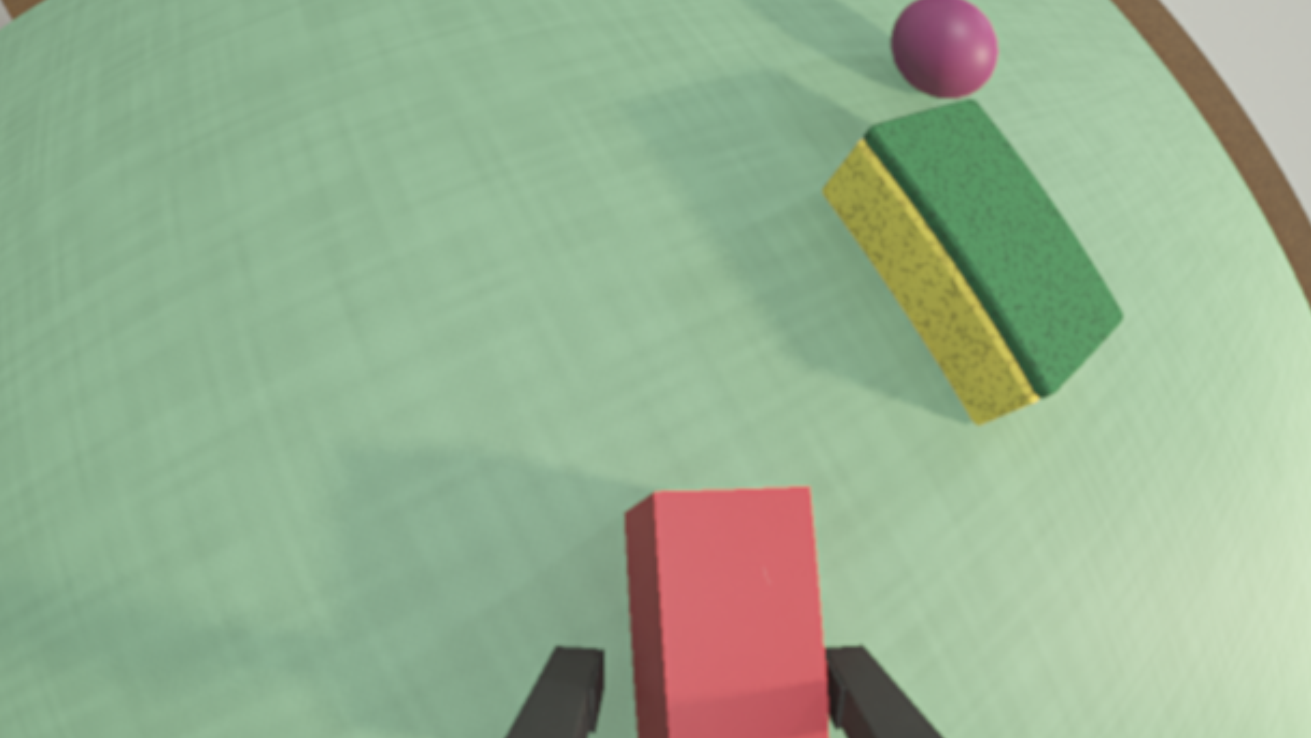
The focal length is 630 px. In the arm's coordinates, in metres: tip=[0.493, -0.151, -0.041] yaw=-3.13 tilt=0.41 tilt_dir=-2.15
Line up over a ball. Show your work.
Ball: at (943, 46)
Spot straight below the gripper: (695, 664)
Offset right in the picture ≈ 0.083 m
Offset up in the picture ≈ 0.191 m
Picture right, in the arm's axes = (cos(yaw), sin(yaw)) = (cos(-3.13), sin(-3.13)) = (-1.000, -0.012)
Picture up, in the arm's axes = (-sin(yaw), cos(yaw)) = (0.012, -1.000)
Move = offset right · picture right + offset up · picture up = 0.083 · (-1.000, -0.012) + 0.191 · (0.012, -1.000) = (-0.081, -0.192) m
New position = tip + move = (0.493, -0.151) + (-0.081, -0.192) = (0.412, -0.343) m
Distance to move = √((-0.081)² + (-0.192)²) = 0.208 m
Already lined up (within 0.02 m)? 0.208 ≥ 0.02, so no
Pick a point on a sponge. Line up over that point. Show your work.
Sponge: at (974, 254)
Spot straight below the gripper: (695, 664)
Offset right in the picture ≈ 0.066 m
Offset up in the picture ≈ 0.098 m
Picture right, in the arm's axes = (cos(yaw), sin(yaw)) = (cos(-3.13), sin(-3.13)) = (-1.000, -0.012)
Picture up, in the arm's axes = (-sin(yaw), cos(yaw)) = (0.012, -1.000)
Move = offset right · picture right + offset up · picture up = 0.066 · (-1.000, -0.012) + 0.098 · (0.012, -1.000) = (-0.065, -0.099) m
New position = tip + move = (0.493, -0.151) + (-0.065, -0.099) = (0.428, -0.250) m
Distance to move = √((-0.065)² + (-0.099)²) = 0.118 m
Already lined up (within 0.02 m)? 0.118 ≥ 0.02, so no
